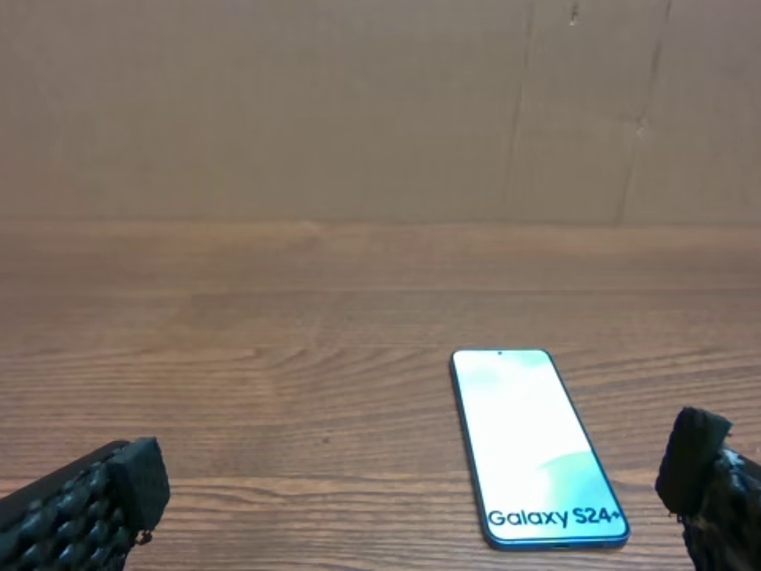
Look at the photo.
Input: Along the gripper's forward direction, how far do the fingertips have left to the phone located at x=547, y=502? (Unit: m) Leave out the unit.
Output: 0.129
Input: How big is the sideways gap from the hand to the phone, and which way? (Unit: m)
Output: right 0.083
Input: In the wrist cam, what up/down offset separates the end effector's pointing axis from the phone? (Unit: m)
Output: down 0.157
